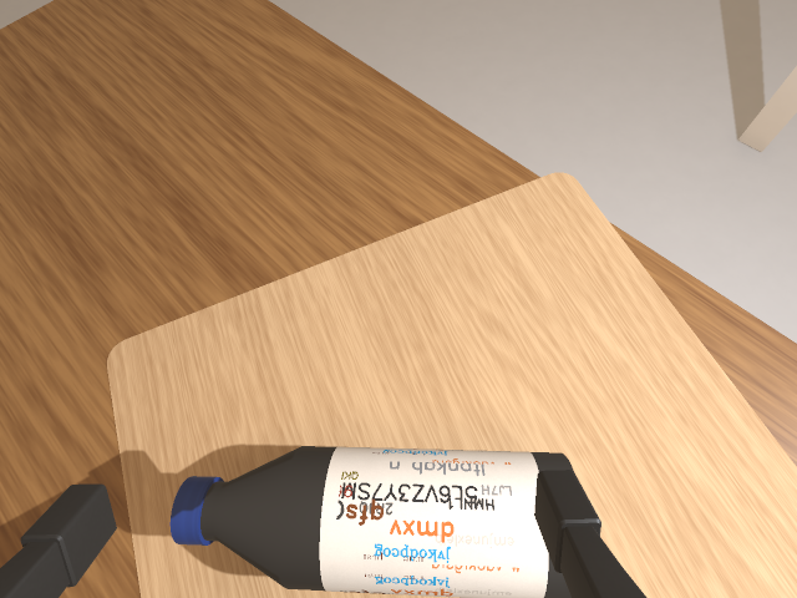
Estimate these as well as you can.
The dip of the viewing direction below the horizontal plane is 64°.
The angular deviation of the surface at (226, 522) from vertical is 58°.
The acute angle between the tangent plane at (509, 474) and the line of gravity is 54°.
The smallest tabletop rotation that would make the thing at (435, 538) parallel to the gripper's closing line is 3°.
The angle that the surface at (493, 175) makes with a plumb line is 90°.
